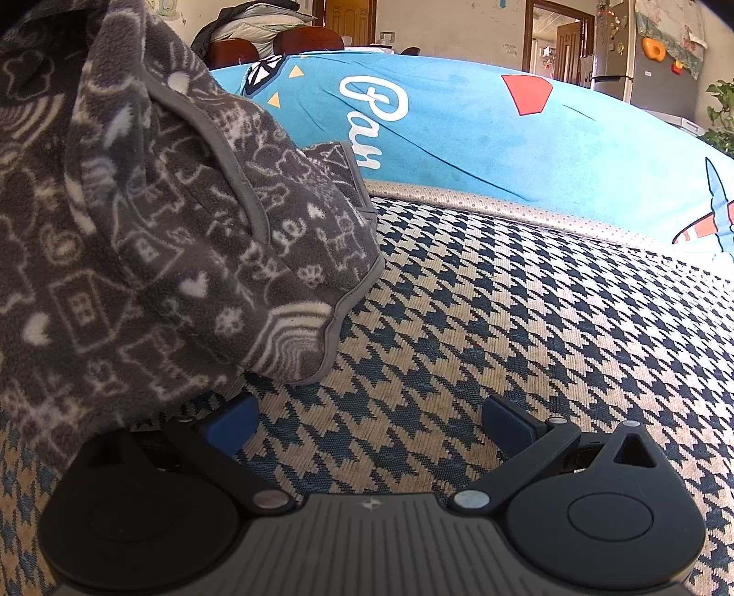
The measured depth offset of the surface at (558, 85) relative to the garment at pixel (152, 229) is 18.0 cm.
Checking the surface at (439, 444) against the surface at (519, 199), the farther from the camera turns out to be the surface at (519, 199).
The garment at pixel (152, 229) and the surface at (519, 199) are 34.8 cm apart.
